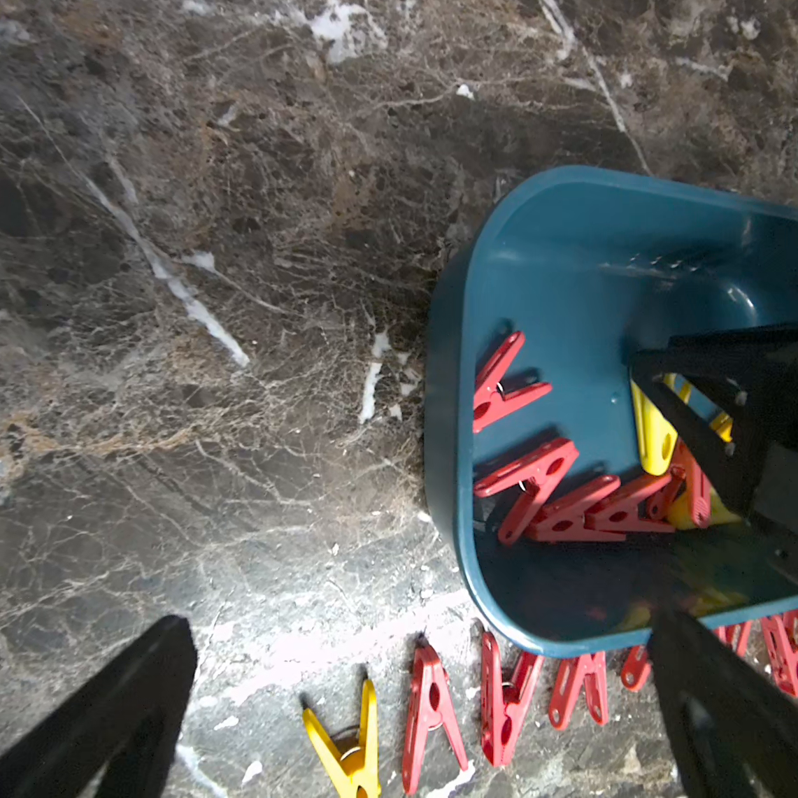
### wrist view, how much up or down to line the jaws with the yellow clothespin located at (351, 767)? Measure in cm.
14.2 centimeters down

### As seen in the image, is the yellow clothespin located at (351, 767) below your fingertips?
yes

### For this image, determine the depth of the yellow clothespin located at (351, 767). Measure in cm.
19.7 centimeters

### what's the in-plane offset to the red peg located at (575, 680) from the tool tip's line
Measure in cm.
7.9 centimeters to the right / 14.8 centimeters down

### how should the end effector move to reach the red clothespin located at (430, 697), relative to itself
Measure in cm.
0.6 centimeters to the right / 13.3 centimeters down / 6.4 centimeters forward

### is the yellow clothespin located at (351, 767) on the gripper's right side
no

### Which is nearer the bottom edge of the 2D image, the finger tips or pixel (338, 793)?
pixel (338, 793)

